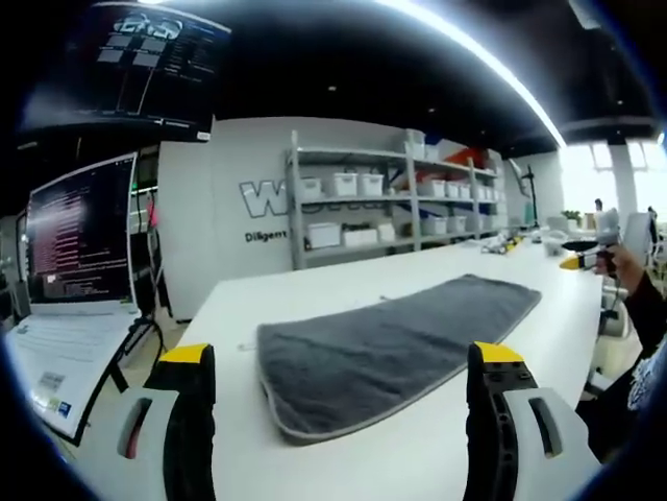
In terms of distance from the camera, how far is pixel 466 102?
2.51 metres

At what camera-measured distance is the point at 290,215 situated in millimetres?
2759

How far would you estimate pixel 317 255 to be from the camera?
241.5cm

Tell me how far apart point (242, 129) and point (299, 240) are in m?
1.76

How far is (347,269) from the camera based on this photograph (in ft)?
3.52

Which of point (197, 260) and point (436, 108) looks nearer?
point (197, 260)

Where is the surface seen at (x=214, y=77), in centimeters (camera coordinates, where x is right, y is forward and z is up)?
(-26.8, 31.6, 37.4)

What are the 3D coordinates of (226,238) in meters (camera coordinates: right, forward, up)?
(-1.352, 2.473, 0.135)

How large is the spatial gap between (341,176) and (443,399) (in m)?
2.31

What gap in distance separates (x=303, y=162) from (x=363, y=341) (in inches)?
103.02

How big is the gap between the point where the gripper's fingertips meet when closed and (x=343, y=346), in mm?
285

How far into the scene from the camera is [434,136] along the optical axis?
3718 mm

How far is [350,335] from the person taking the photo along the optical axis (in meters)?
0.42

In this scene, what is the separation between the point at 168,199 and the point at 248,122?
1461 mm

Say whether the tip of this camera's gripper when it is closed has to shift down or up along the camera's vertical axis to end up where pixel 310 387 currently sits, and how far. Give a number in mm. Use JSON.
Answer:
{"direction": "down", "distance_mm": 144}

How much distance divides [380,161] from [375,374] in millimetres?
2982

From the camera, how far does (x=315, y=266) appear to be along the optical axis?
2.86m

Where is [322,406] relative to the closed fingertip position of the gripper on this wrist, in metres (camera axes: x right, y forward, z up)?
(-0.016, 0.103, -0.146)

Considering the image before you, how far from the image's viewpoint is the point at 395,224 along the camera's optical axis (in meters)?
3.39

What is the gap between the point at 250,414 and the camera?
0.21 meters

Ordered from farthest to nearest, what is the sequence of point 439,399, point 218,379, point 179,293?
point 179,293, point 218,379, point 439,399

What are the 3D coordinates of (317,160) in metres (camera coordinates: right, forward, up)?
(-0.249, 2.604, 1.112)

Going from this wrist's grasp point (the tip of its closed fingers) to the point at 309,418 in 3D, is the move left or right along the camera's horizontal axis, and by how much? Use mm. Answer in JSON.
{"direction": "left", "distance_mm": 31}

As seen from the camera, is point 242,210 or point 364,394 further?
point 242,210

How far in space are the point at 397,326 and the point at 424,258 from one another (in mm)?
828

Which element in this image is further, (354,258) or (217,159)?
(354,258)

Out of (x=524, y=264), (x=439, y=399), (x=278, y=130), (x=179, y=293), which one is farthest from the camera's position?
(x=278, y=130)
